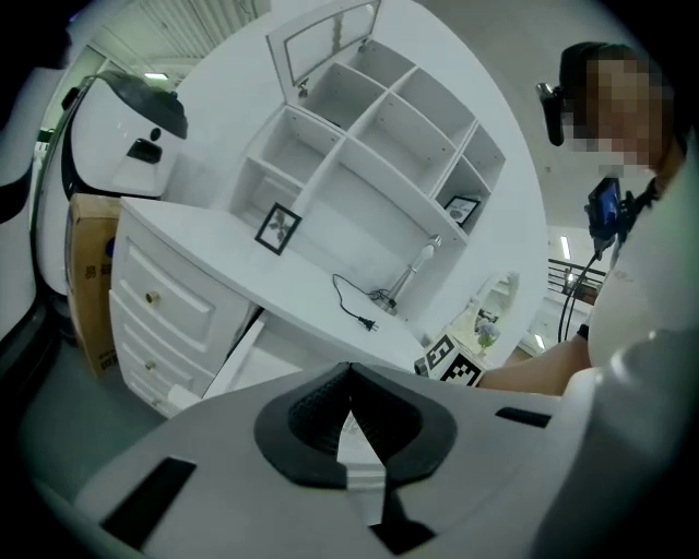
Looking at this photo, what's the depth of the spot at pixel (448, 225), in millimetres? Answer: approx. 651 millimetres
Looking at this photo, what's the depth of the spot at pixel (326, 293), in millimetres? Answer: approx. 495 millimetres
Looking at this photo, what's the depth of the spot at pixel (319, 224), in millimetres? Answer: approx. 796 millimetres
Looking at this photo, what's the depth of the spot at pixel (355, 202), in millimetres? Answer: approx. 790 millimetres
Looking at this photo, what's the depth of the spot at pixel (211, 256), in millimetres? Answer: approx. 247 millimetres
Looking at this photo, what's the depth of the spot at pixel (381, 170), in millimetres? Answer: approx. 593 millimetres
